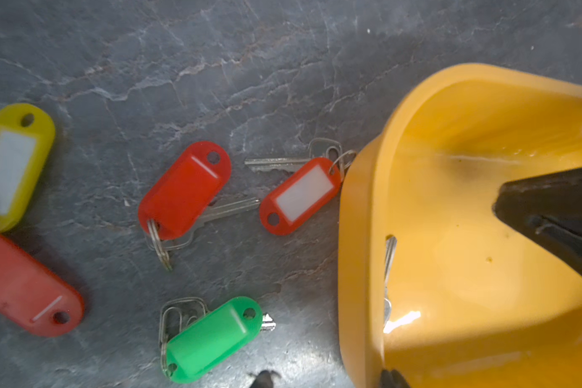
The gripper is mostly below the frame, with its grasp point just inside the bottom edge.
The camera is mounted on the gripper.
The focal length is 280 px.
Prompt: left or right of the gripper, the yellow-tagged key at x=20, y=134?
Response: Left!

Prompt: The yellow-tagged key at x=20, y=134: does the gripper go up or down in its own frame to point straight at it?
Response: Up.

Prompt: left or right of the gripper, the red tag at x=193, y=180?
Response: Left!

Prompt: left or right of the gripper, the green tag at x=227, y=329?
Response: Left!

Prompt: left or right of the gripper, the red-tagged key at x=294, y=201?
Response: Left!

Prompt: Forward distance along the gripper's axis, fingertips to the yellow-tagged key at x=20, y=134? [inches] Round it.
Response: 2 in forward.

